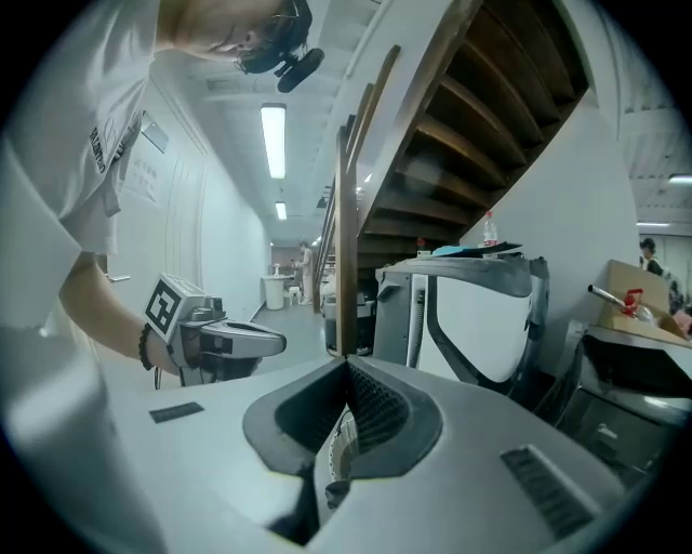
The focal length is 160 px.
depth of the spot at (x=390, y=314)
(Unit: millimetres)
Roughly 741 millimetres.

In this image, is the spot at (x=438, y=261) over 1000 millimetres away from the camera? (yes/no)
No

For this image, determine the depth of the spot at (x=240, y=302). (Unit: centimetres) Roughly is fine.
About 205 centimetres.

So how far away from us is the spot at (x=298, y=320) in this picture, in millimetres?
Roughly 2742 millimetres from the viewpoint.

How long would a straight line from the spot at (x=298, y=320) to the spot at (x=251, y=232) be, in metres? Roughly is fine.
approx 1.75 metres

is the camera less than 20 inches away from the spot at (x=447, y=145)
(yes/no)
No

